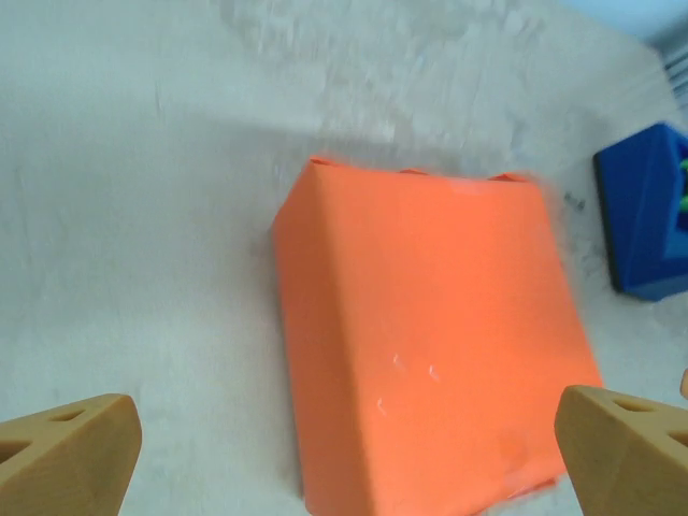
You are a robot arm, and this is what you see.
Query: What's the camera depth reading for the paper at (430,344)? [centimeters] Number only.
Result: 17.4
Query: my fingertips and the dispenser at (645,215): how far apart? [centimeters] Number only.
Result: 39.7
Query: hand lined up w/ the paper at (430,344) to within 2.2 cm?
Result: No.
